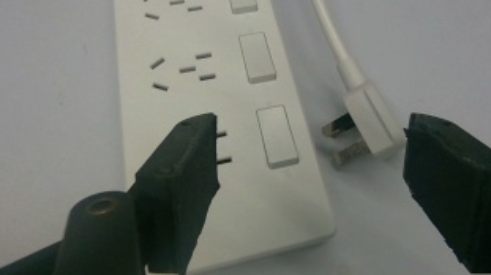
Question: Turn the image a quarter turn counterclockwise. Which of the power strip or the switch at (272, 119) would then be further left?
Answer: the power strip

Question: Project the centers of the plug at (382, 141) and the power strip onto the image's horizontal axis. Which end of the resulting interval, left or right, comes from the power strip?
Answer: left

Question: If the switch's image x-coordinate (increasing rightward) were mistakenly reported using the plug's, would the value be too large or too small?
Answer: too large

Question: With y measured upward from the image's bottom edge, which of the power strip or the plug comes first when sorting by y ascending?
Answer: the plug

